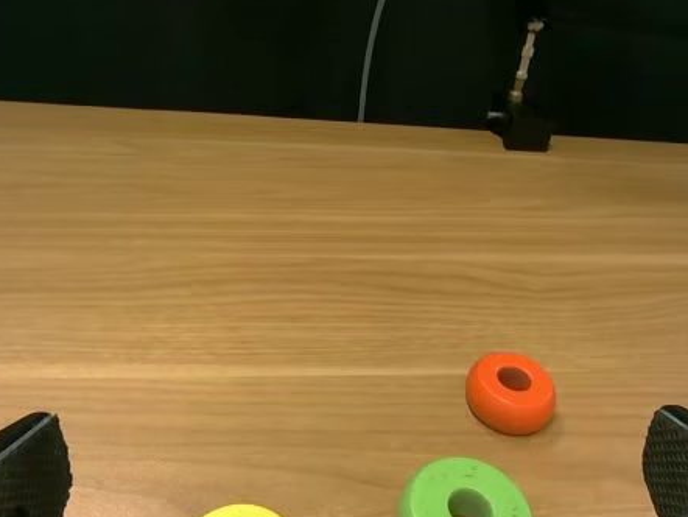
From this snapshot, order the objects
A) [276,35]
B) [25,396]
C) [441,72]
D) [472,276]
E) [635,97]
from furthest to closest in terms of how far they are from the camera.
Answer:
[635,97], [441,72], [276,35], [472,276], [25,396]

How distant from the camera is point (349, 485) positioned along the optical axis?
0.26 m

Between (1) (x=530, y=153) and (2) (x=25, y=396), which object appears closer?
(2) (x=25, y=396)

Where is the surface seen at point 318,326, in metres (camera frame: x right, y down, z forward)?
(-0.014, 0.038, 0.345)

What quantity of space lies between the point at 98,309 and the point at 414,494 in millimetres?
199

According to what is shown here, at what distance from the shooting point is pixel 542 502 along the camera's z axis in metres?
0.27

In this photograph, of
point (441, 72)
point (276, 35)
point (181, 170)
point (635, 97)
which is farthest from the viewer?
point (635, 97)

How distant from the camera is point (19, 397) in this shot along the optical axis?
28.0 cm

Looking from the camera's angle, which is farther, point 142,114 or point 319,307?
point 142,114

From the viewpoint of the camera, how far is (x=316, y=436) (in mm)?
281

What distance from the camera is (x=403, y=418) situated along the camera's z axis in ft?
0.97

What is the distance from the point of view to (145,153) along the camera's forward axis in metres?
0.50

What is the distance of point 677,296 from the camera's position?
1.346 ft

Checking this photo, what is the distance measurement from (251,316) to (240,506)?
0.437ft

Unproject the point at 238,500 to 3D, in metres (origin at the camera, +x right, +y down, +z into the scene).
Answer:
(-0.042, 0.097, 0.250)

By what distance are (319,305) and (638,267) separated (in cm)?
24.1

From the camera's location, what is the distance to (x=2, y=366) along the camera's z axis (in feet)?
0.96

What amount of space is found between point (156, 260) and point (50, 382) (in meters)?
0.11

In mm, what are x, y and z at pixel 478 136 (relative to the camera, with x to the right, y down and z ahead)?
(139, -126, 622)

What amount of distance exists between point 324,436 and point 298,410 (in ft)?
0.06

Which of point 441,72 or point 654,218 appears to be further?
point 441,72

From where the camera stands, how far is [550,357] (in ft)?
1.13

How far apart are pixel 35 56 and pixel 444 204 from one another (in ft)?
1.44
